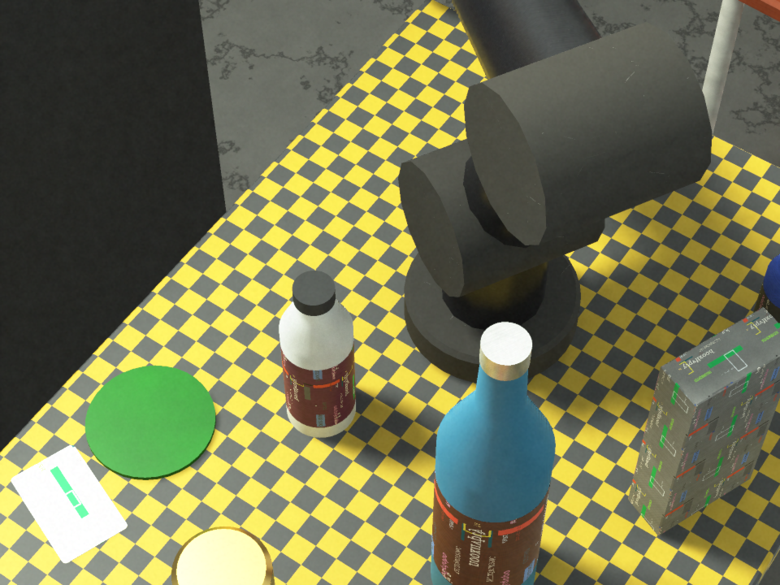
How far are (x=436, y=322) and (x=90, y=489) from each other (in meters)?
0.293

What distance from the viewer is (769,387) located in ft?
3.703

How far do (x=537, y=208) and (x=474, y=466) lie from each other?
6.54 inches

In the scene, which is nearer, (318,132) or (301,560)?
(301,560)

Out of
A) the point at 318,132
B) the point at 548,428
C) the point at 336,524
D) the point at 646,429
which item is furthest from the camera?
the point at 318,132

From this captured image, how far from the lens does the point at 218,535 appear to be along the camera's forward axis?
1.090 metres

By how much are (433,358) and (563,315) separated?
107 millimetres

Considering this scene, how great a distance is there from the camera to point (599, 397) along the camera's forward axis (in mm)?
1294

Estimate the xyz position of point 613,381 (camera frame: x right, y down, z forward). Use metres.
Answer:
(0.175, 0.070, 1.303)

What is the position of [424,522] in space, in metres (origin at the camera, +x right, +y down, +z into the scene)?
(0.026, 0.171, 1.231)

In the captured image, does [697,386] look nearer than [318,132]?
Yes

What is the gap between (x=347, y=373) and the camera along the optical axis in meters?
1.219

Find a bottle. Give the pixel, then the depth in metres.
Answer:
(492,472), 1.026 metres

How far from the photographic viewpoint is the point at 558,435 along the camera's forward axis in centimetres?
127.4

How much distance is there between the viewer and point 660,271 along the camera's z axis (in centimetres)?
136.4

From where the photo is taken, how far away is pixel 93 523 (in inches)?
48.43

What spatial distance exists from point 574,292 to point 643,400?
100 millimetres

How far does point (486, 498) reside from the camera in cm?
103.9
